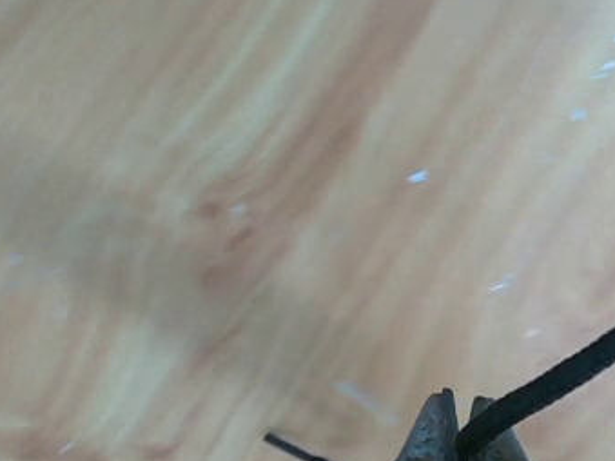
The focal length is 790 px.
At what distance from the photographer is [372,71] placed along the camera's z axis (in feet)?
0.713

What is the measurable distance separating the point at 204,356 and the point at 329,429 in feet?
0.143

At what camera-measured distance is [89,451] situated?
0.251 meters

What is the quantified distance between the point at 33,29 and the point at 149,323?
8.3 cm

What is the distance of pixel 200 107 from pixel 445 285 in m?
0.083

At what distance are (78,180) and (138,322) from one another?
0.042 metres

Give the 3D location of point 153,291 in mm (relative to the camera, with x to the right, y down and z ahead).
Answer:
(-43, 18, 237)

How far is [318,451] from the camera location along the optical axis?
24.4 cm

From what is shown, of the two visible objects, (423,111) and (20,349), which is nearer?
(423,111)

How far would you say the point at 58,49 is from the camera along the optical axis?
225mm

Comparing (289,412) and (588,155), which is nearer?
(588,155)

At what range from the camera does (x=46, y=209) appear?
235 mm

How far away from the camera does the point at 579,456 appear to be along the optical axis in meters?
0.236

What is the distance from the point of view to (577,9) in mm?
208

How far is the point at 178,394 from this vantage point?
0.244 meters

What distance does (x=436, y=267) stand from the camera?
0.746 ft

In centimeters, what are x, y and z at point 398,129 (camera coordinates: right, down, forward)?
(2.6, -2.8, 22.0)

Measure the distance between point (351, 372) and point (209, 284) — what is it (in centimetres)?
4.9

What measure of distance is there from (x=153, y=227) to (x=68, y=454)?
3.05 inches

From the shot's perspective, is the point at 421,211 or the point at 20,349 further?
the point at 20,349

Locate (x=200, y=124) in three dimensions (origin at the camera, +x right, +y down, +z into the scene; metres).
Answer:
(-0.027, -0.028, 0.226)
